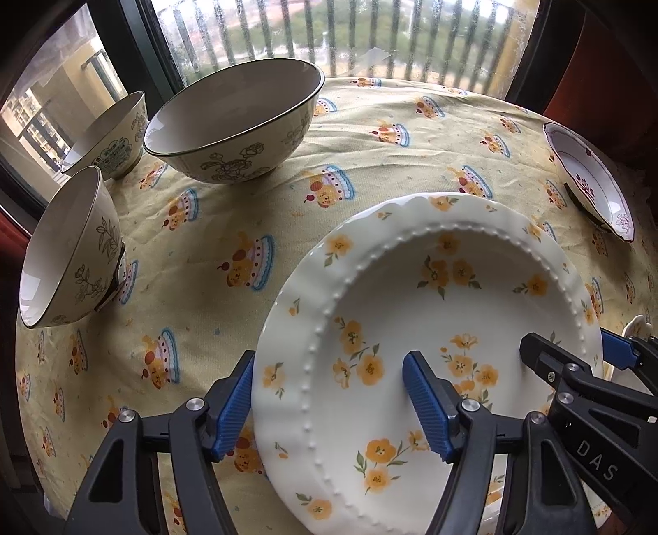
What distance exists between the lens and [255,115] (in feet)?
0.519

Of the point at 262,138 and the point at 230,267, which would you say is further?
the point at 230,267

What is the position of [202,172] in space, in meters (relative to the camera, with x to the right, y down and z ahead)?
(-0.075, -0.067, 0.122)

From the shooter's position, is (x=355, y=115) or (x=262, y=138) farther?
(x=355, y=115)

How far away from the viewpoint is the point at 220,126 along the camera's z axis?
0.157 meters

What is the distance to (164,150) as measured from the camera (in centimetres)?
12.0

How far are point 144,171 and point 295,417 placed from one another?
275mm

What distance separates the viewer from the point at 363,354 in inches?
4.73

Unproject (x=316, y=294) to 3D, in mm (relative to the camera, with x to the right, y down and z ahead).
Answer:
(-7, 3, 110)

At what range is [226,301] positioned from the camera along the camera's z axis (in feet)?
0.477

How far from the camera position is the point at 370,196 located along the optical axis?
0.548 feet

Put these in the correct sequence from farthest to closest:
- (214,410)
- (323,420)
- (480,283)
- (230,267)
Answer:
1. (230,267)
2. (480,283)
3. (323,420)
4. (214,410)

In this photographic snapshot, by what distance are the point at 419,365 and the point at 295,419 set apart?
0.058 metres

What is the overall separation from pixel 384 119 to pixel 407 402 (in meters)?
0.234

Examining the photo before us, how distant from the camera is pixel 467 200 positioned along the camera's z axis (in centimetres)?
12.2

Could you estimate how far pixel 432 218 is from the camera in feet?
0.390

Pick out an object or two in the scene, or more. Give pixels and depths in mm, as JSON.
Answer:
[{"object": "yellow-flower plate", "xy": [432, 353], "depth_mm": 123}, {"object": "tablecloth", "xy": [350, 136], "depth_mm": 189}]

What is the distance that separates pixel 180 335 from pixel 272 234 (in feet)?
0.290
